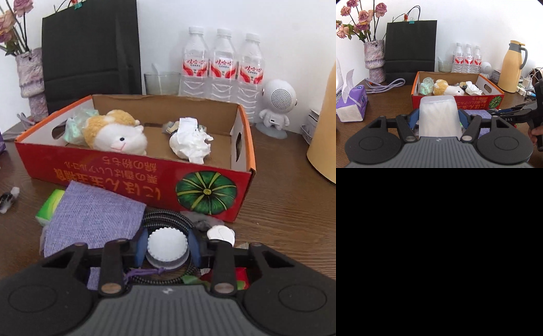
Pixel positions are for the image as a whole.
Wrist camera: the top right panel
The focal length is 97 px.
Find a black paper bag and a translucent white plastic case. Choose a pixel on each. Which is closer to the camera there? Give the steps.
Black paper bag: pixel (411, 47), depth ≈ 41.2 cm
Translucent white plastic case: pixel (438, 118), depth ≈ 12.5 cm
Comparison: 12.5 < 41.2
Closer: translucent white plastic case
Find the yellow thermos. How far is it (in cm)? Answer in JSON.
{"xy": [510, 67], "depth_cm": 43.0}
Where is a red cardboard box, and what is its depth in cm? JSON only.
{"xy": [471, 103], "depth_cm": 29.0}
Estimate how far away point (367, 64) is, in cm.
39.2
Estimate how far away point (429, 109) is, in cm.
13.2
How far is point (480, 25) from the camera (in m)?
0.487
